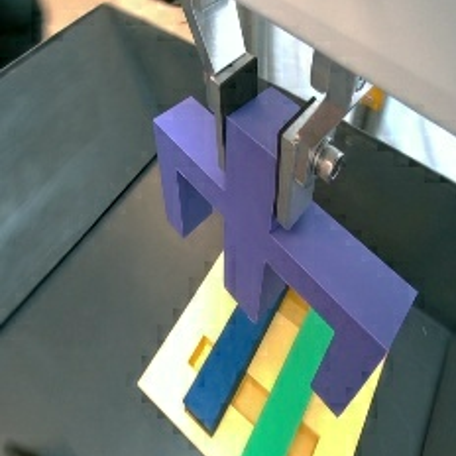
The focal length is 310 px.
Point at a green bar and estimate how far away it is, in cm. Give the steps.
Position in the image: (266, 451)
Edges: (271, 393), (305, 408)
Apparent size = sqrt((305 - 271)^2 + (408 - 393)^2) = 37 px
True size: about 3.6 cm
Distance from the camera = focal length * true size / apparent size = 310 * 3.6 / 37 = 30.2 cm
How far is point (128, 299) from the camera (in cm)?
45.6
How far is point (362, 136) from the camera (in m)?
0.40
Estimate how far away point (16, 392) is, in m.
0.40
